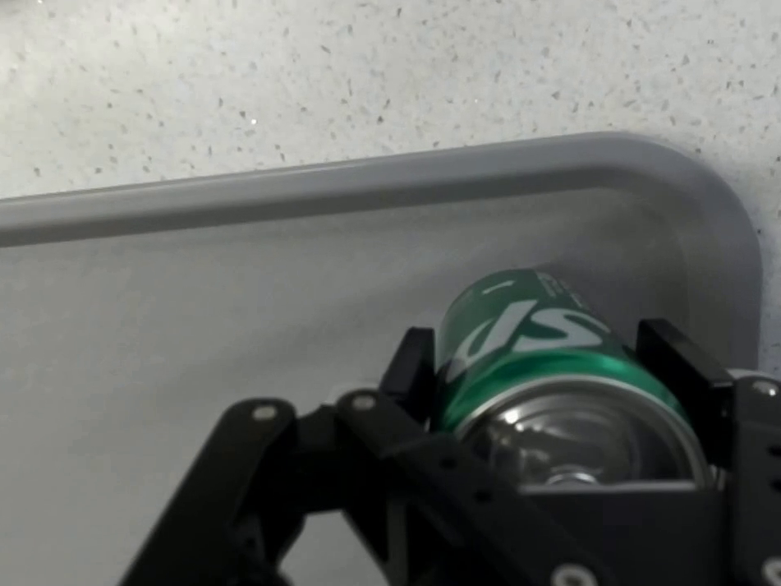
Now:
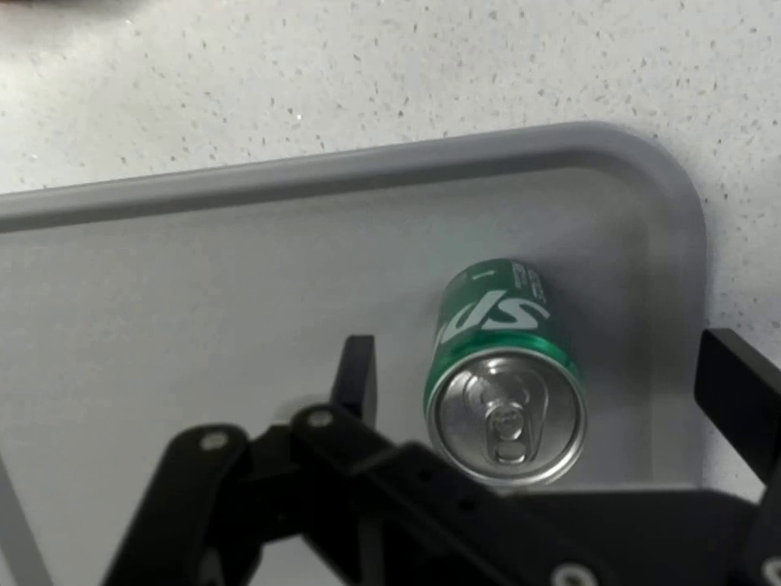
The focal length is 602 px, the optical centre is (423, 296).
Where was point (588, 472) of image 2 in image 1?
hidden
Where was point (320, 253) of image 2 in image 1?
[281, 290]
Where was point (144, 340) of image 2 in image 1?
[67, 391]
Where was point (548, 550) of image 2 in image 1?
on the gripper
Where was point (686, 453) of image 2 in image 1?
hidden
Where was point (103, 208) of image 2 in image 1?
[13, 231]
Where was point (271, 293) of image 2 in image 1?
[220, 336]
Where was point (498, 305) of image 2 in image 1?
moved
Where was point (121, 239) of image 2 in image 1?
[36, 269]
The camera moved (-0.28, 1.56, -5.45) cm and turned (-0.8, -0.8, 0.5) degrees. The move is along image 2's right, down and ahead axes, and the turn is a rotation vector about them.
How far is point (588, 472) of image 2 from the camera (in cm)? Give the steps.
In image 1: hidden, so can't triangulate
Depth by eye ~ 31.8 cm
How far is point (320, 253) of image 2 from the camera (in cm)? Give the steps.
In image 1: (281, 290)
Lens distortion: small
With the camera's turn undone = (281, 290) rotated by (0.8, 0.8, -0.5) degrees = (290, 283)
Disparity in x = 290 - 320 = -30 px
Pixels from centre = 290 - 423 = -133 px
Depth = (focal length * move right - pixels from centre * move ahead) / disparity = (602 * (-0.28) - (-133) * (-5.45)) / (-30) = (-168.56 - 724.85) / (-30) = -893.41 / (-30) = 29.8 cm
